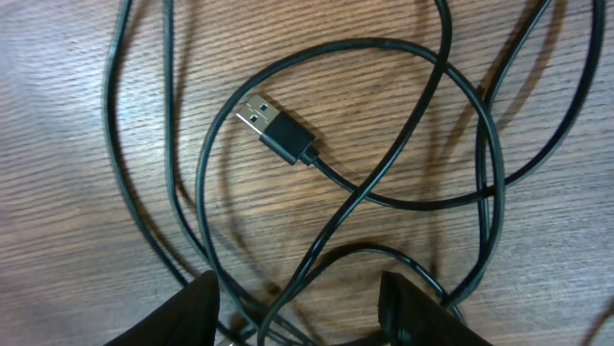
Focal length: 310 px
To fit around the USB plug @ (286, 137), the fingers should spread 1.5 cm.
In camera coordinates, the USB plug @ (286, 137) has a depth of 12.1 cm.
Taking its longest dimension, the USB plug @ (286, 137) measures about 3.6 cm.
